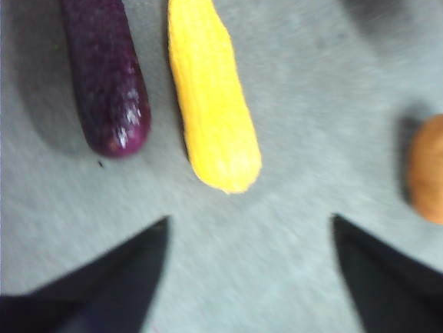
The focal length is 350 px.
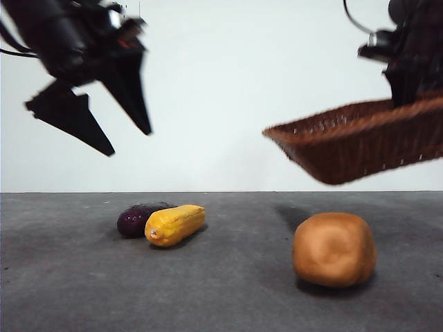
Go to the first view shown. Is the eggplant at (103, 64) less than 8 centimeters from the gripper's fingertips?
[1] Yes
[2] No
[2]
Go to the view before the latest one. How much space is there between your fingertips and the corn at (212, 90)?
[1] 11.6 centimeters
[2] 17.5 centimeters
[1]
